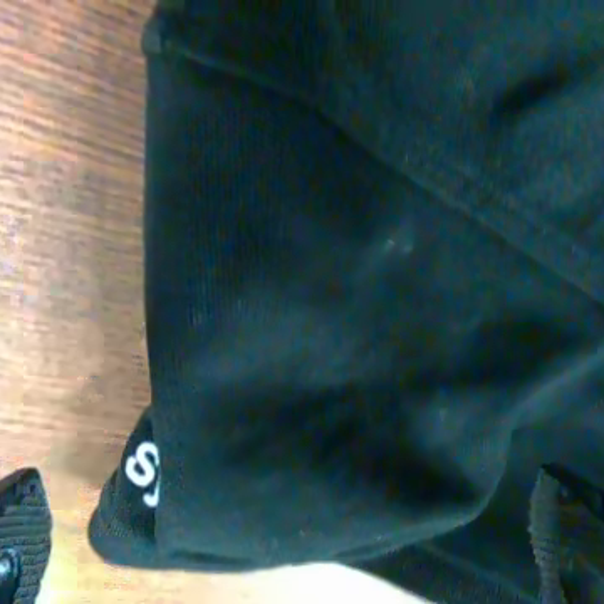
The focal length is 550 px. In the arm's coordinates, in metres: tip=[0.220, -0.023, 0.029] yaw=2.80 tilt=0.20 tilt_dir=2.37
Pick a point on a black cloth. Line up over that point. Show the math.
Black cloth: pixel (487, 218)
Going straight down, the gripper lands at: (269, 404)
Gap right in the image ≈ 0.051 m
Gap up in the image ≈ 0.032 m
Image right, in the arm's axes = (cos(yaw), sin(yaw)) = (cos(2.80), sin(2.80)) = (-0.942, 0.335)
Image up, in the arm's axes = (-sin(yaw), cos(yaw)) = (-0.335, -0.942)
Move = gap right × image right + gap up × image up = 0.051 × (-0.942, 0.335) + 0.032 × (-0.335, -0.942) = (-0.059, -0.013) m
Goal = tip + move = (0.220, -0.023) + (-0.059, -0.013) = (0.161, -0.036) m
Distance to move = √((-0.059)² + (-0.013)²) = 0.060 m
Lined up to begin with (within 0.02 m)? 0.060 ≥ 0.02, so no
